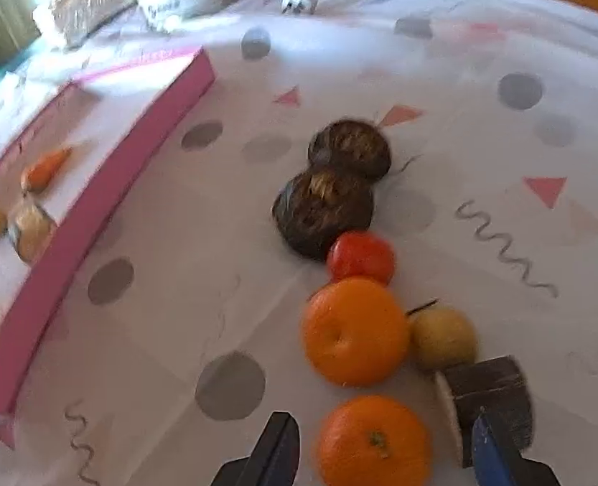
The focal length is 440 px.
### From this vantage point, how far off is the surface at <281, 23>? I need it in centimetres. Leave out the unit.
35.0

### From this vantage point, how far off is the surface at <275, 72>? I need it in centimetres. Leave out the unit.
34.2

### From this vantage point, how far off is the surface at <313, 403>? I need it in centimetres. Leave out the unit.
17.0

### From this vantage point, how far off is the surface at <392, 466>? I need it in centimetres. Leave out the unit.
12.0

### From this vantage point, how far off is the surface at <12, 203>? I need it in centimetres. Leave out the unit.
33.8

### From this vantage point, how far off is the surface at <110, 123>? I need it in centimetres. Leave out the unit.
36.1

